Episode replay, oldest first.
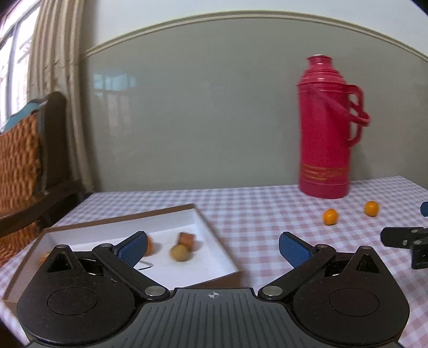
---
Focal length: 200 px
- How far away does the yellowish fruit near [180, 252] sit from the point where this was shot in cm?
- 28.5 cm
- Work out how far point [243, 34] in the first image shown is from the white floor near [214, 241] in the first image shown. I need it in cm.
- 57.9 cm
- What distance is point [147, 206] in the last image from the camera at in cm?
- 50.5 cm
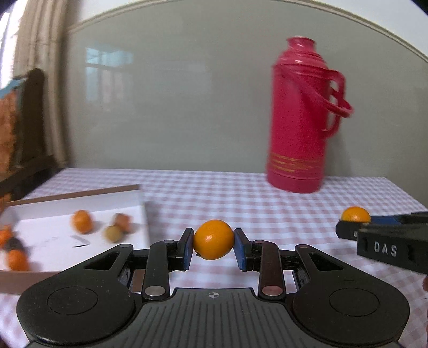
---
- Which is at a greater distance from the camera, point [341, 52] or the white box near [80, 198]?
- Point [341, 52]
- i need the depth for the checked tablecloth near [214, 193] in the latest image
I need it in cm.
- 43.6 cm
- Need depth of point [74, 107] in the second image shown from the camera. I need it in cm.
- 54.9 cm
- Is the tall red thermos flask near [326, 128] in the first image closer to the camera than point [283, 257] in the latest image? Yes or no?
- No
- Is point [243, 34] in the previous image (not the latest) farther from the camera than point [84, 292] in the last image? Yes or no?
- Yes
